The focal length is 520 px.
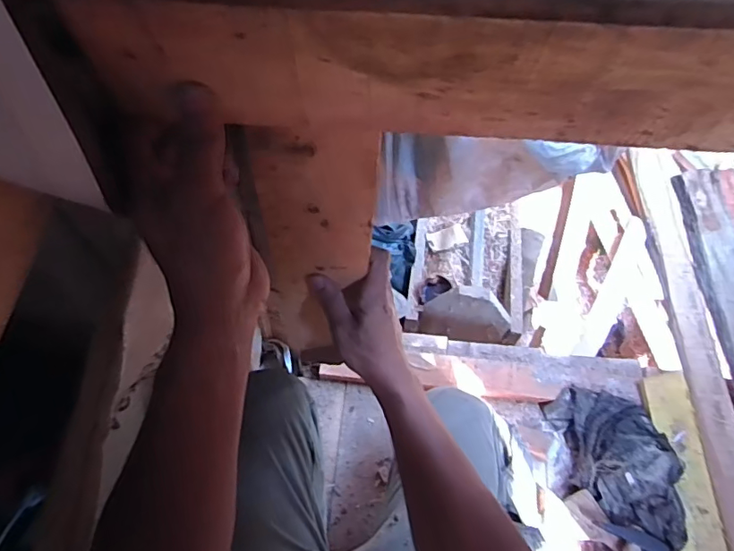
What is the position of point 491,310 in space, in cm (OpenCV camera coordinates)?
(24.9, 7.2, 105.5)

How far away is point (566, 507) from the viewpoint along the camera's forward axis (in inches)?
31.91

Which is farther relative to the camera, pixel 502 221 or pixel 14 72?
pixel 502 221

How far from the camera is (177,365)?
295 millimetres

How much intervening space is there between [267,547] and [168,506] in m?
0.25

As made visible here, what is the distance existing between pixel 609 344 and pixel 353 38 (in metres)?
2.12

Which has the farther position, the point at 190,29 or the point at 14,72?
the point at 190,29

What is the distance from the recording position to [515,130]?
29.2 centimetres

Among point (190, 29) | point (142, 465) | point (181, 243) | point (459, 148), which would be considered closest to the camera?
point (190, 29)

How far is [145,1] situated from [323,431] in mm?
785

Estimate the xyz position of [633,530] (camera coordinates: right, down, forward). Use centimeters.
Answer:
(40.4, 38.9, 79.5)

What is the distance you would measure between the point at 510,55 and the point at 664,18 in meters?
0.06

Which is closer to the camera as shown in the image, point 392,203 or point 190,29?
point 190,29

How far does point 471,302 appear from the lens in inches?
40.99

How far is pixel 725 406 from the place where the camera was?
0.85 m

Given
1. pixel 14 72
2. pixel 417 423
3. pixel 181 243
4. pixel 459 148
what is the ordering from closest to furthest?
pixel 14 72
pixel 181 243
pixel 459 148
pixel 417 423

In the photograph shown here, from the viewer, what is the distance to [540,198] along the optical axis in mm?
1986

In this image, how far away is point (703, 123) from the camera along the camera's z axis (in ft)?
0.90

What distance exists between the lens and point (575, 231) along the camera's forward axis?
6.799ft

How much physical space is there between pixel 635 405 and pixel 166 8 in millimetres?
885

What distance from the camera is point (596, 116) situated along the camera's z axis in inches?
10.81

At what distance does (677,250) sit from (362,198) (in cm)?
82.8

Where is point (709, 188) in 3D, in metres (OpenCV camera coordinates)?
(0.660, -0.167, 1.041)
